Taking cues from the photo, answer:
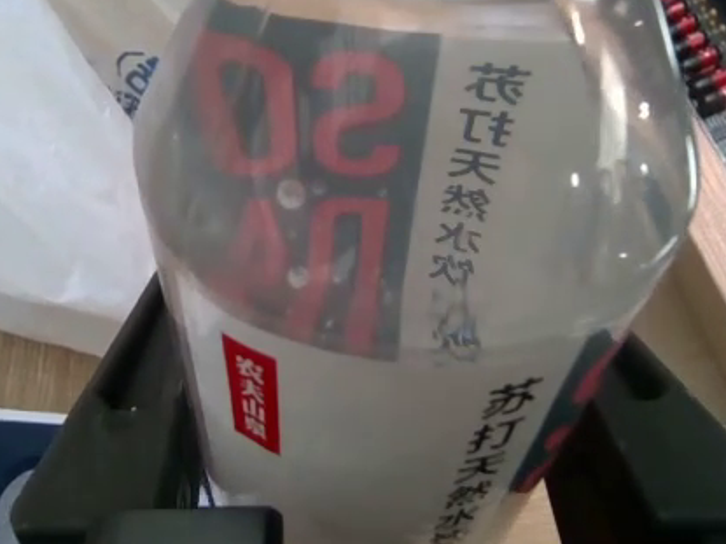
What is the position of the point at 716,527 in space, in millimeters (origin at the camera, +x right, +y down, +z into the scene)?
(40, 29, 69)

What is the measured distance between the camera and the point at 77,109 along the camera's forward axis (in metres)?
0.146

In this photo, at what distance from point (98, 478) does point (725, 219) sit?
286 mm

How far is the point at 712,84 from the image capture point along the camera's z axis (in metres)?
1.714

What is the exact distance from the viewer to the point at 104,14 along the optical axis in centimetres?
25.1

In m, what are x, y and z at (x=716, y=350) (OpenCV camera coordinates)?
(0.157, 0.035, 0.272)

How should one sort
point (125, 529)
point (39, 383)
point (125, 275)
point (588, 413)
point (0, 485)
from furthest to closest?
1. point (39, 383)
2. point (125, 275)
3. point (0, 485)
4. point (588, 413)
5. point (125, 529)

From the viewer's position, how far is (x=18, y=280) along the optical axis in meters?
0.152

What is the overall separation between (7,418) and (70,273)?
41mm

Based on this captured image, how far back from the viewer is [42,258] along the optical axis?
148mm

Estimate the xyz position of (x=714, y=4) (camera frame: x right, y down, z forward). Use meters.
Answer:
(1.031, -0.792, 1.782)

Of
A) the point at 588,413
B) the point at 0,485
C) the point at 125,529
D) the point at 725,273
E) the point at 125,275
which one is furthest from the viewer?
the point at 725,273

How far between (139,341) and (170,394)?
13 millimetres

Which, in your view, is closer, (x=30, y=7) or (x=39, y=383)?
(x=30, y=7)

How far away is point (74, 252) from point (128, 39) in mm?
162

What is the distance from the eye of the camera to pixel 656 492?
0.236ft

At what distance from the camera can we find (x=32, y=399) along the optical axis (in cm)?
19.8

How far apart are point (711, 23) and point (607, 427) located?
2.086 metres

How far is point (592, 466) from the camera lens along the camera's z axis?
84 mm

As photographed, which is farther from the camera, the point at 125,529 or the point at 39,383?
the point at 39,383

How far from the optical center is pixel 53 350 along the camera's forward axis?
211 mm

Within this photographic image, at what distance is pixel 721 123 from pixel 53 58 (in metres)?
1.896
